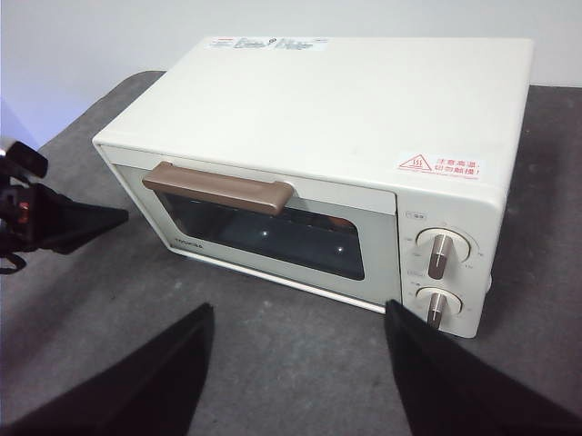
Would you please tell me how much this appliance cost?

Sorry, its price can't be told from the photo.

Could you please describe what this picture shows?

A white toaster oven with a brown handle and two control knobs sits on a dark grey surface, with a black gripper at the left edge.

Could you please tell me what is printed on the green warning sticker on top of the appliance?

The sticker is red and white, not green.

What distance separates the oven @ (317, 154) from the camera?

30.7 cm.

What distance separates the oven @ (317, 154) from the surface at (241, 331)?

23.9 cm

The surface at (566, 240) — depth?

It's roughly 44.9 cm from the lens.

